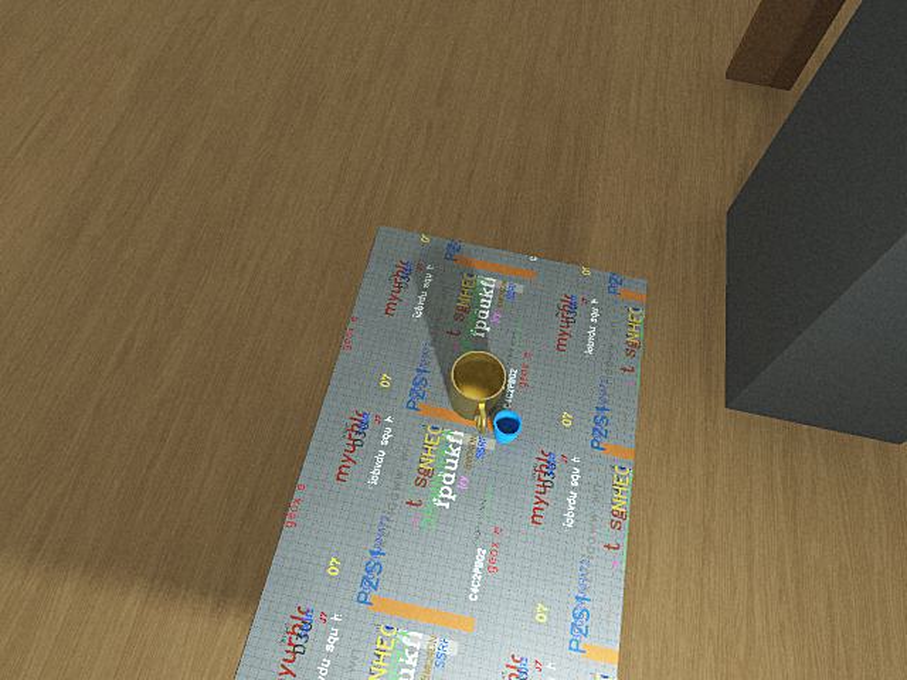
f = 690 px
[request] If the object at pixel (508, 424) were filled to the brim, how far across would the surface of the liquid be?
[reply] 4 cm
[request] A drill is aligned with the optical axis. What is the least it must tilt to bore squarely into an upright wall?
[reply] 61 degrees
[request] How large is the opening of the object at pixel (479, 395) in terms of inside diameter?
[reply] 8 cm
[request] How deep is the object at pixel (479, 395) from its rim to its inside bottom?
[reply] 9 cm
